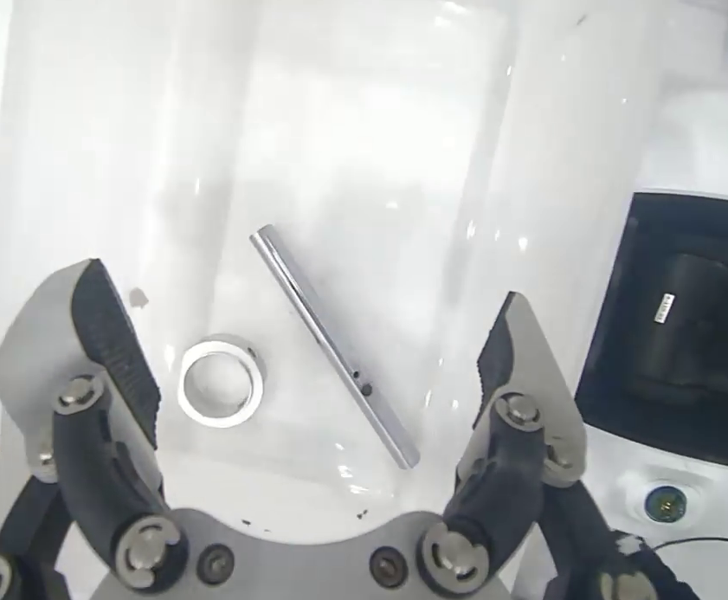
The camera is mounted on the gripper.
[request] What's the depth to pixel (125, 66)? (Unit: cm)
[reply] 18.4 centimeters
[request] In this image, is pixel (225, 401) over 40 centimeters away from the camera?
[reply] no
[request] what is distance of pixel (42, 393) to the camera
(Unit: cm)
[reply] 7.9 centimeters
[request] Need depth of pixel (479, 104) from the camera. (Unit: cm)
[reply] 21.3 centimeters
[request] How much distance separates the camera from pixel (332, 187)? (Unit: cm)
[reply] 21.2 centimeters
[request] Looking at this photo, what's the depth of pixel (574, 548)? (Unit: cm)
[reply] 8.3 centimeters
